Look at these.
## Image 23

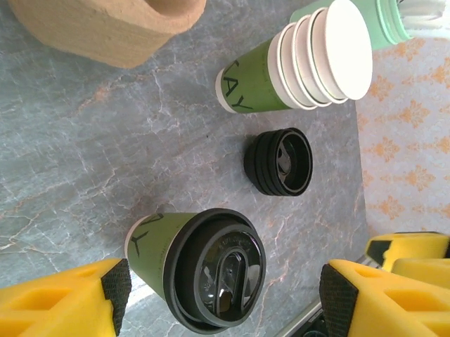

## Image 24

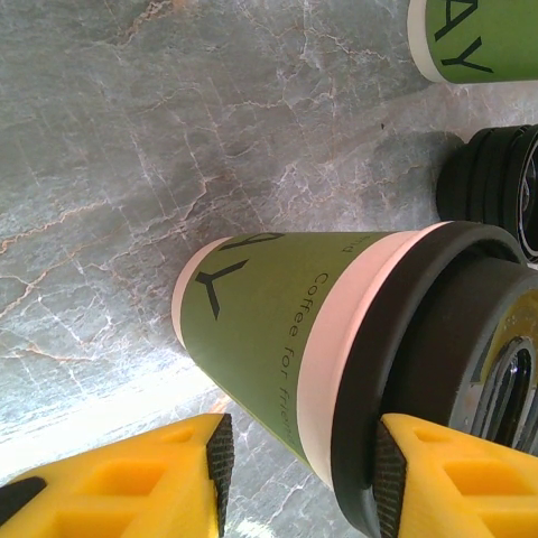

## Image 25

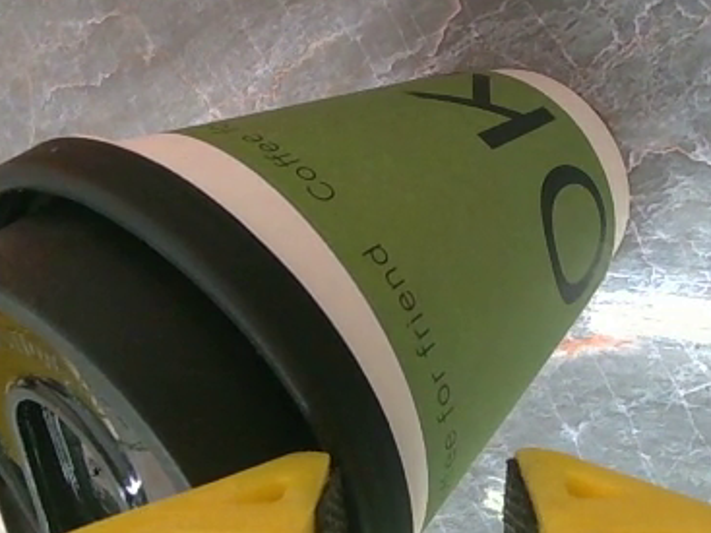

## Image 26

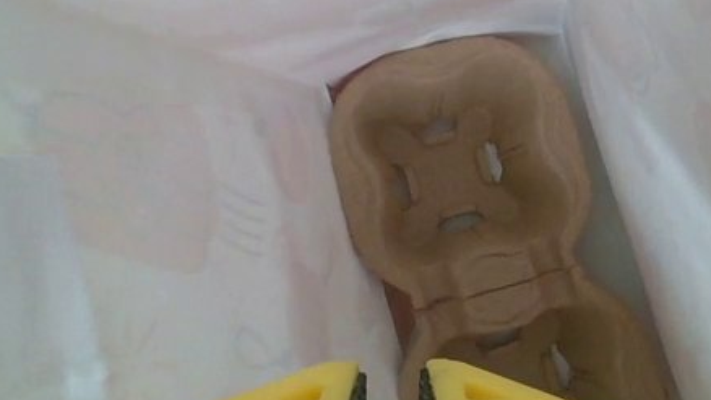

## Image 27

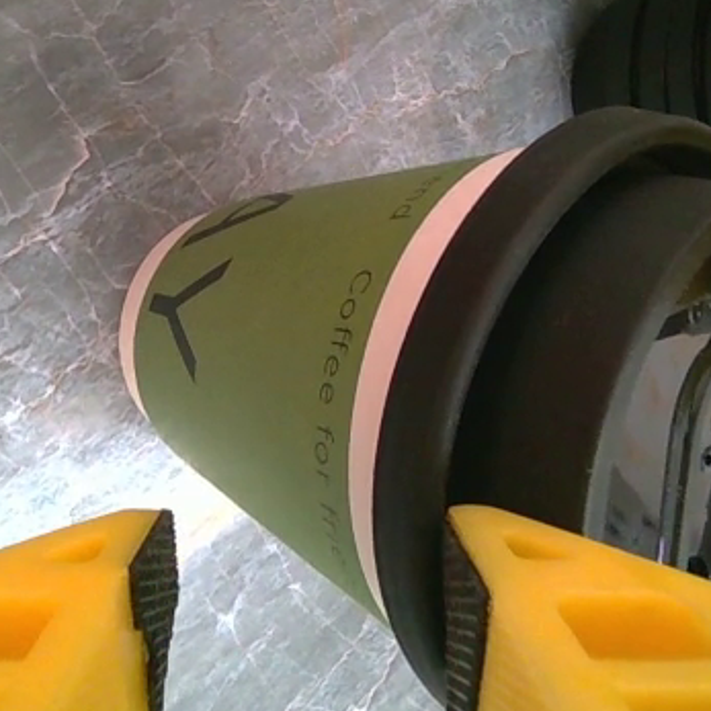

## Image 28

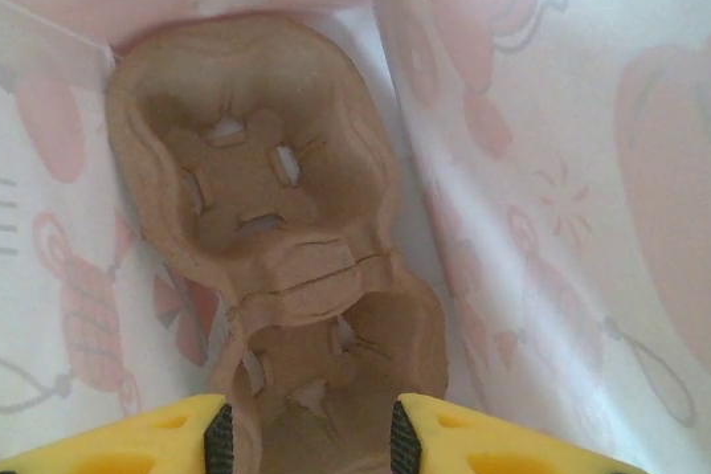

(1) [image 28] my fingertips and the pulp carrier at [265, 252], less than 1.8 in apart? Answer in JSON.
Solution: {"value": false}
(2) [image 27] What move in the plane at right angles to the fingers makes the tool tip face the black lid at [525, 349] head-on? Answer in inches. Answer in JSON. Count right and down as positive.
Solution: {"right_in": 1.0, "down_in": -0.8}
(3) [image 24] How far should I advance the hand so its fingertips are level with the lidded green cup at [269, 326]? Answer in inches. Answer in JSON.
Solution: {"value_in": 1.3}
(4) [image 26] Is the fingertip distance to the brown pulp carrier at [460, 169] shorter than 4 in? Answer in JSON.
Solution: {"value": false}
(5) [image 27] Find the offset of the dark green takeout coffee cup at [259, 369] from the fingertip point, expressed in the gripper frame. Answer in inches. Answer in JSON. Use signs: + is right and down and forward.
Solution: {"right_in": -0.2, "down_in": -0.1, "forward_in": 1.2}
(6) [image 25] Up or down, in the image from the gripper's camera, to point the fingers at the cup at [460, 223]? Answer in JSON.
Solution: {"value": "up"}
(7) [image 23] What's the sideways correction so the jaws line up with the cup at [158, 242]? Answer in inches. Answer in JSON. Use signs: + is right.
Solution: {"right_in": -1.9}
